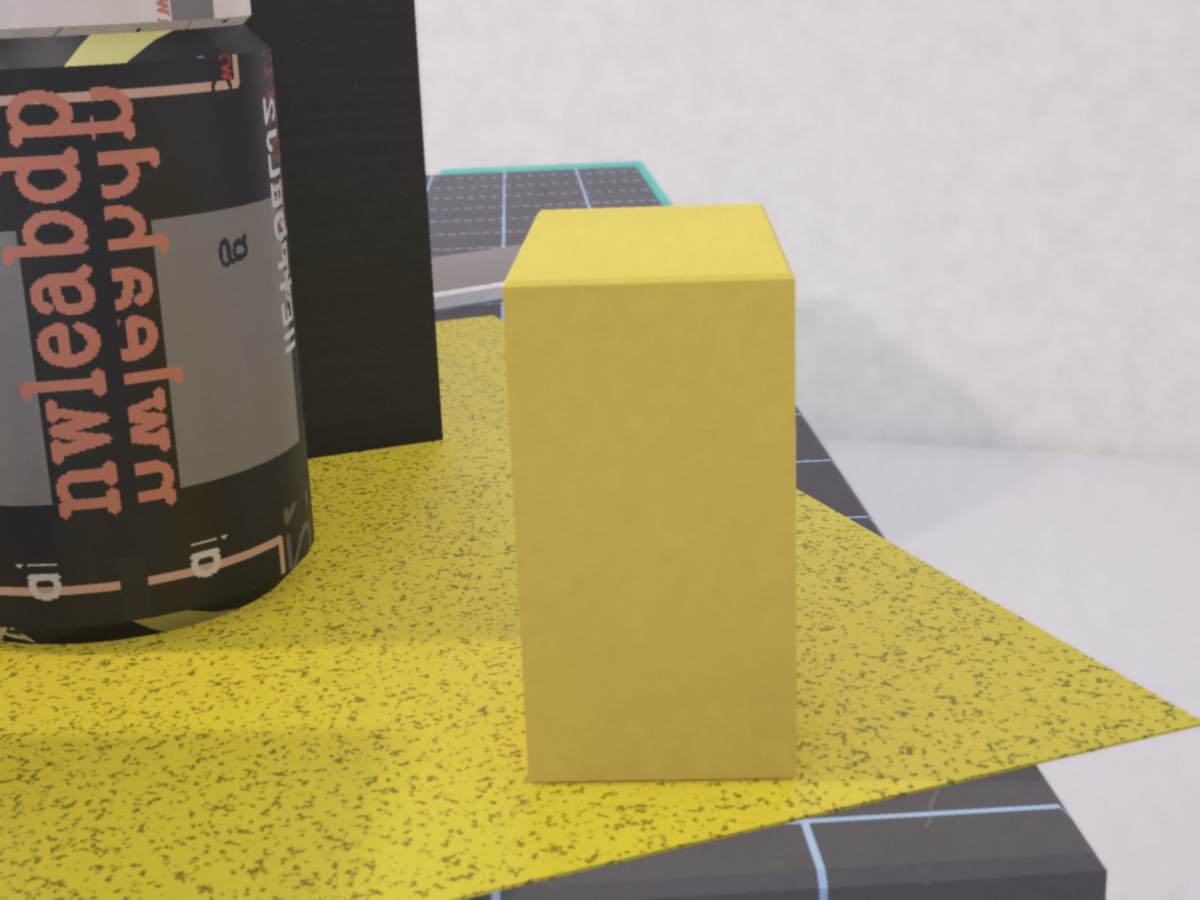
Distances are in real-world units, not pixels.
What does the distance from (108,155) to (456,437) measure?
184 millimetres

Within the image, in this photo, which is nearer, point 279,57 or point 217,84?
point 217,84

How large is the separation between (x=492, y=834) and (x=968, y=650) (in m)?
0.11

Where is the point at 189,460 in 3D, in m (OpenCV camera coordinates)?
(-0.082, 0.002, 0.332)

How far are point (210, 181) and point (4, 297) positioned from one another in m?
0.04

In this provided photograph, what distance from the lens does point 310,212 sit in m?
0.45

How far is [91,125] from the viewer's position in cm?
30.7

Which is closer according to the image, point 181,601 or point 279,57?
point 181,601

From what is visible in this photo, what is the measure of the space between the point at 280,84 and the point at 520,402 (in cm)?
21.4

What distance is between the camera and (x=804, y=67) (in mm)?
3529

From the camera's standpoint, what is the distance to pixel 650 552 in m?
0.26

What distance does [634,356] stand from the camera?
25.2 centimetres

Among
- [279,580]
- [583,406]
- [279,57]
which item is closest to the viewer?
[583,406]

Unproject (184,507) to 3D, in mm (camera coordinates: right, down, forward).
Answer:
(-84, 12, 333)

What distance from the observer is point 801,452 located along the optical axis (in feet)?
1.49

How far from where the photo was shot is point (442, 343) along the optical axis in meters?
0.60

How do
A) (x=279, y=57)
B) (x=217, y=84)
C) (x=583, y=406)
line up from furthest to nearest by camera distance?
(x=279, y=57) > (x=217, y=84) > (x=583, y=406)

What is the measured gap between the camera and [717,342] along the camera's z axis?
25.1cm

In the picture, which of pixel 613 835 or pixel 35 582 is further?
pixel 35 582

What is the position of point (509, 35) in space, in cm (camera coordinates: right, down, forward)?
(-20.3, -93.2, 372.4)

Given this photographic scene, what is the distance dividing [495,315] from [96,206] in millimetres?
344

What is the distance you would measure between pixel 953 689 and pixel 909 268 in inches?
132.06

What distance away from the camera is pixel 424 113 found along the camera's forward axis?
151.31 inches
